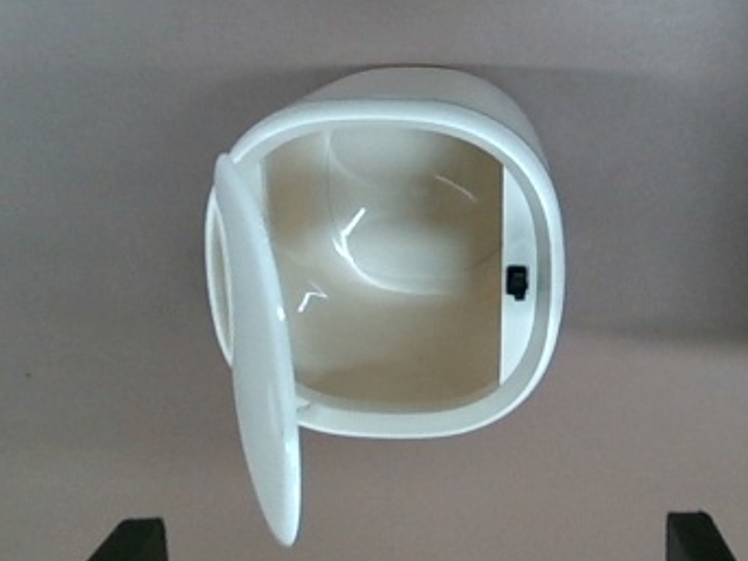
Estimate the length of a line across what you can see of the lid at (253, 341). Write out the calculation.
True size ≈ 12.2 cm
Edges: (220, 158), (291, 543)
Apparent size = √((291 − 220)² + (543 − 158)²) = 391 px
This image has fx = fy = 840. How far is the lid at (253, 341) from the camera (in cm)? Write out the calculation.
Distance from the camera = focal length × true size / apparent size = 840 × 12.2 / 391 = 26.2 cm
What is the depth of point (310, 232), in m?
0.44
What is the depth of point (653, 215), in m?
0.44
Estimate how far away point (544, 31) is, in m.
0.41
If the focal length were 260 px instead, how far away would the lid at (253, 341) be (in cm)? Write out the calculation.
Distance from the camera = focal length × true size / apparent size = 260 × 12.2 / 391 = 8.1 cm
